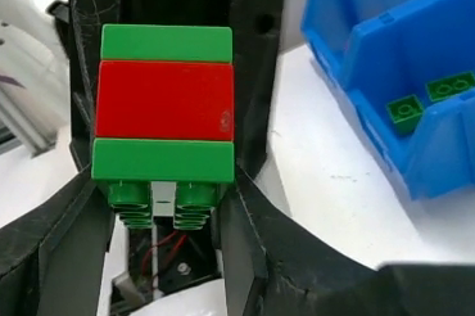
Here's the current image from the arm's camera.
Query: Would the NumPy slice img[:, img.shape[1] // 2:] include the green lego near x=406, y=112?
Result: Yes.
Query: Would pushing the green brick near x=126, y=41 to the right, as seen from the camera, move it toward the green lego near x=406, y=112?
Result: Yes.
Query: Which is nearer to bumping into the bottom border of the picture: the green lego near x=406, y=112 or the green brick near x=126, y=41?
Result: The green lego.
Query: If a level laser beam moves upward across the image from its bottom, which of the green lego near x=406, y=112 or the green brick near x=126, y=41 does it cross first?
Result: The green lego.
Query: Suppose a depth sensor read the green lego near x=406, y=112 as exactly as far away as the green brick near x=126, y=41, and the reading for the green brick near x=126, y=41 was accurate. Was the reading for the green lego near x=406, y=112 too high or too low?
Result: Too low.
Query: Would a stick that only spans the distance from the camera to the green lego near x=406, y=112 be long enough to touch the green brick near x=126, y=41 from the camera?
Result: Yes.
